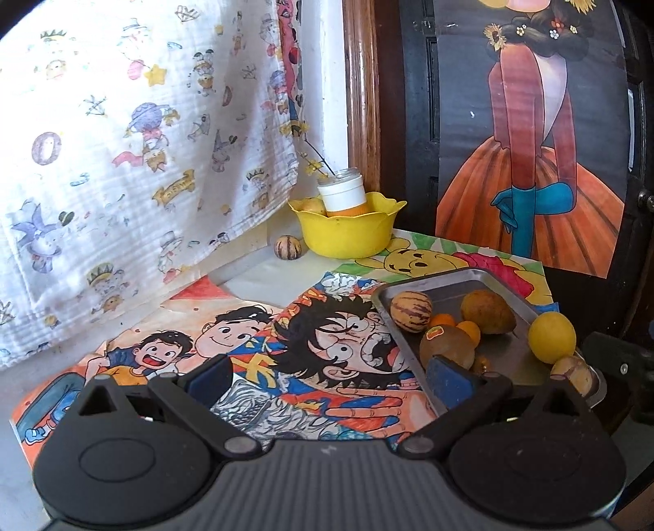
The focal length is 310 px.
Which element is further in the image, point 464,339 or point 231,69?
point 231,69

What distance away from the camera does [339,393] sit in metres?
0.276

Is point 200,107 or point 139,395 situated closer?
point 139,395

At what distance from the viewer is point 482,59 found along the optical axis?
1.867ft

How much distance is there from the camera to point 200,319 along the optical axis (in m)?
0.395

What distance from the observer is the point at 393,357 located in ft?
1.051

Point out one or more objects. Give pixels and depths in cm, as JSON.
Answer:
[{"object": "white-capped bottle", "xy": [342, 196], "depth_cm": 51.1}, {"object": "yellow bowl", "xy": [346, 230], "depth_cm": 49.9}, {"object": "printed white cloth", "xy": [123, 143], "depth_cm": 24.2}, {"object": "small striped fruit", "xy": [288, 247], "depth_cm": 56.2}]

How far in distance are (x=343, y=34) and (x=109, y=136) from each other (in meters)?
0.576

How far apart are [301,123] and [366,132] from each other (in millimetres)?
143

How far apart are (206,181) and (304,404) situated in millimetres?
340

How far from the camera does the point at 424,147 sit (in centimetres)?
76.5

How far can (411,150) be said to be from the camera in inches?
30.93

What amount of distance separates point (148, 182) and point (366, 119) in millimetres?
489

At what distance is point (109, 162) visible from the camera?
235 mm

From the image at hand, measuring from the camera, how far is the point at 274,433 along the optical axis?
0.230 m

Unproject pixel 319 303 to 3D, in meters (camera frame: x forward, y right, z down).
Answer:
(0.425, -0.014, 0.028)

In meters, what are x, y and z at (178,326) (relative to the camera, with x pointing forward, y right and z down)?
(0.375, -0.206, 0.058)
